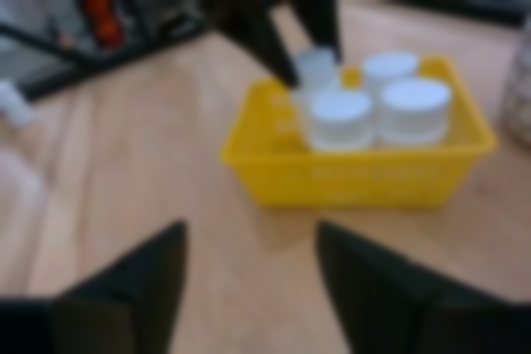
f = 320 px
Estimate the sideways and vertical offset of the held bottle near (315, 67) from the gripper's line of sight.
Right by 56 mm; up by 51 mm.
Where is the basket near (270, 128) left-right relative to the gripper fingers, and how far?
Right by 37 mm.
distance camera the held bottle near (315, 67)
Roughly 219 mm.
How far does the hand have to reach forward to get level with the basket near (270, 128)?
Roughly 206 mm.
